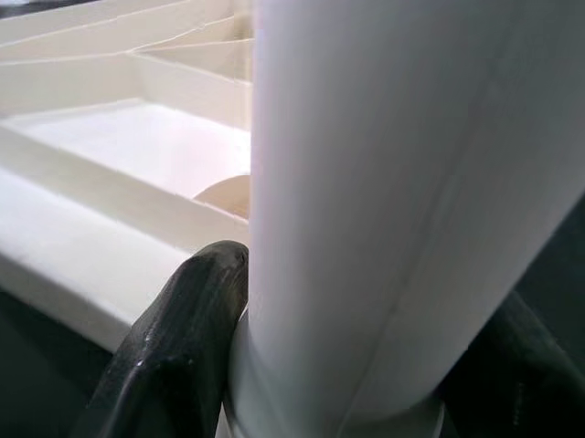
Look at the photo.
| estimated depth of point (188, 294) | 2.5 in |
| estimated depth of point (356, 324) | 2.0 in |
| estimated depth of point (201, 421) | 2.3 in |
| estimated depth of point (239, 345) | 2.6 in |
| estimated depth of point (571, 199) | 2.0 in |
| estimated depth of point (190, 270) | 2.7 in |
